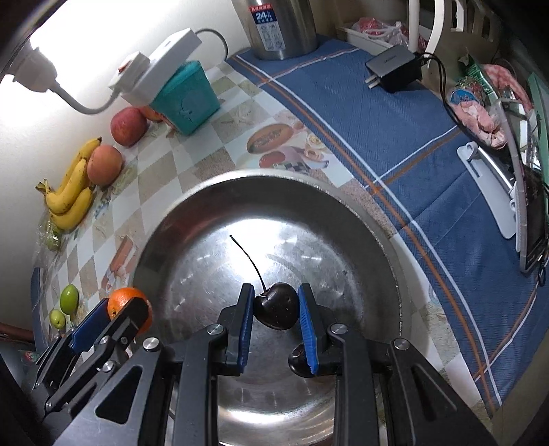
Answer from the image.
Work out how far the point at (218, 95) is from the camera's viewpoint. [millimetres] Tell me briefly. 269 millimetres.
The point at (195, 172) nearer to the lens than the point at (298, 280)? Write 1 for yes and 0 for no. 0
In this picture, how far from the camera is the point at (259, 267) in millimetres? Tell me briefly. Approximately 171 millimetres.
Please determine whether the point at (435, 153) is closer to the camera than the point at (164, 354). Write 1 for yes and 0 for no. 0
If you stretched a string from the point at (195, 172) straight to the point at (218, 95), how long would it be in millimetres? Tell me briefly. 156 millimetres or so.
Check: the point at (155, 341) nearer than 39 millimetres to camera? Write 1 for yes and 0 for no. 0
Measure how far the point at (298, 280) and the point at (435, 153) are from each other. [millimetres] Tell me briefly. 190 millimetres
